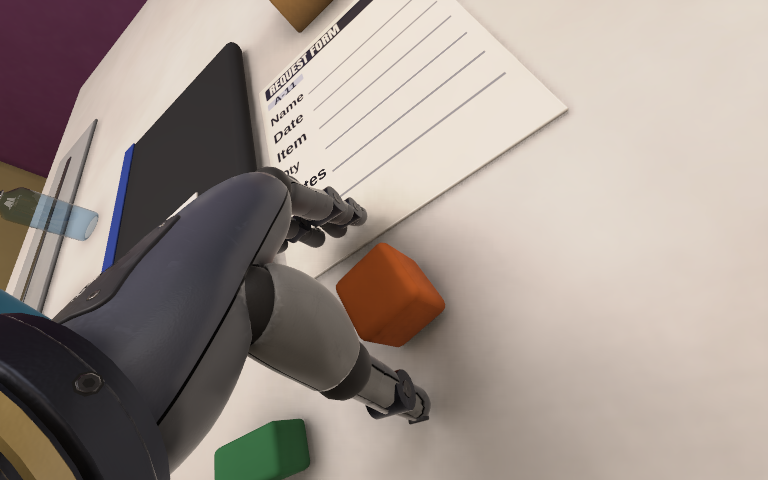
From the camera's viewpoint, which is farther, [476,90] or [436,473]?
[476,90]

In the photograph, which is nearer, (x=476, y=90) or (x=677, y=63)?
(x=677, y=63)

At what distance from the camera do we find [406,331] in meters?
0.181

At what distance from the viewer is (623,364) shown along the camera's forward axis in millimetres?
140

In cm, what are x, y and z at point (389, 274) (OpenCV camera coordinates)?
(0.3, 1.7, 17.0)

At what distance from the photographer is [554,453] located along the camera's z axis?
0.142 m

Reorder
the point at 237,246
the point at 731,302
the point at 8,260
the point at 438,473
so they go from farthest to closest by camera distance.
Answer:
the point at 8,260 → the point at 438,473 → the point at 731,302 → the point at 237,246

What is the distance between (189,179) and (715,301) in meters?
0.439

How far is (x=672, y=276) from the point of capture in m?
0.141

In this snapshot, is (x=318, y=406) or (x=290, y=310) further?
(x=318, y=406)

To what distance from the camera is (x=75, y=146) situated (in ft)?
2.935

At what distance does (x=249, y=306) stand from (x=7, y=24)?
2.571 metres

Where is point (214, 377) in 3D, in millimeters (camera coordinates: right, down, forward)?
(-37, 30, 74)

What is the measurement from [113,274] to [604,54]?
246 millimetres

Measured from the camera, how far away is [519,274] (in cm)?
17.5

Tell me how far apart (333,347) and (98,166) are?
0.880 meters

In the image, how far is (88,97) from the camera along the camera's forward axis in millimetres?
1111

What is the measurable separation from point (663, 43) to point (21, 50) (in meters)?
2.654

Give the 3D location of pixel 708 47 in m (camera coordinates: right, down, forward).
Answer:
(0.156, -0.093, 0.163)

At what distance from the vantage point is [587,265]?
159mm

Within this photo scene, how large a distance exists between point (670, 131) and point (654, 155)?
0.044ft

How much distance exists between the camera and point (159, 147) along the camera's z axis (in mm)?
478

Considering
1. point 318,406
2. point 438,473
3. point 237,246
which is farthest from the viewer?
point 318,406
